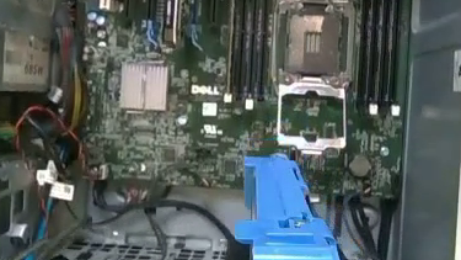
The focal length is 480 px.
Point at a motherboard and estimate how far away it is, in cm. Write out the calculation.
Pixel: (248, 8)
Endpoints: (87, 28), (407, 40)
Size in pixels = √((407 - 87)² + (40 - 28)²) = 320 px
True size ≈ 30.7 cm
Distance = focal length · true size / size in pixels = 480 · 30.7 / 320 = 46.0 cm
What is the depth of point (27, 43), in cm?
39.3
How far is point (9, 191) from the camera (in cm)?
37.4
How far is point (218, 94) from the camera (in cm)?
46.3
